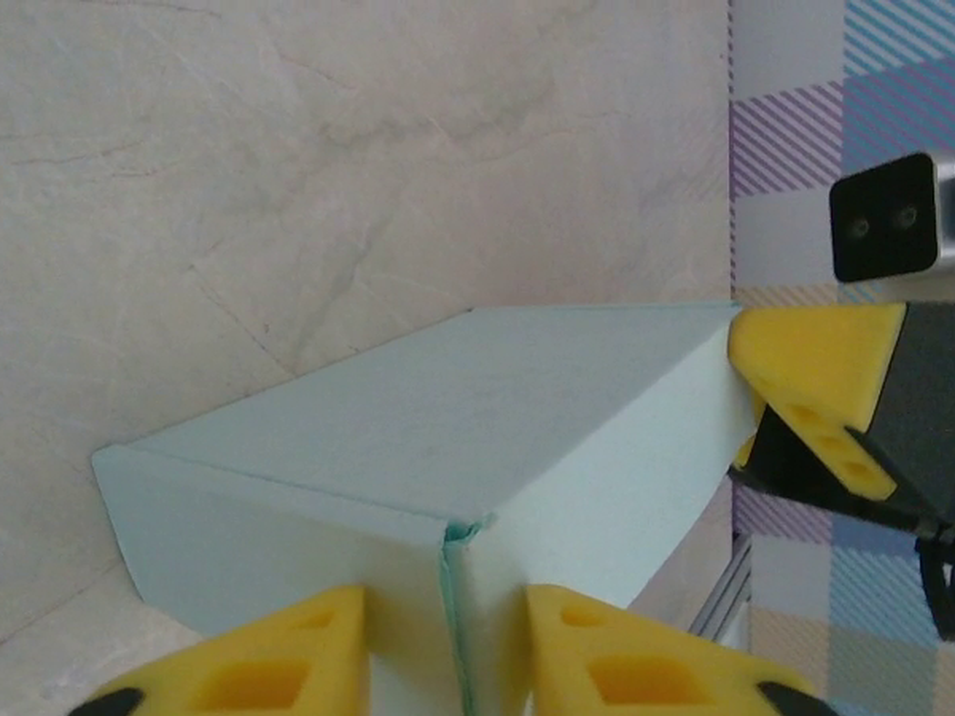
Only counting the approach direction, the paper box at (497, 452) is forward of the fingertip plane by 2.2 centimeters.
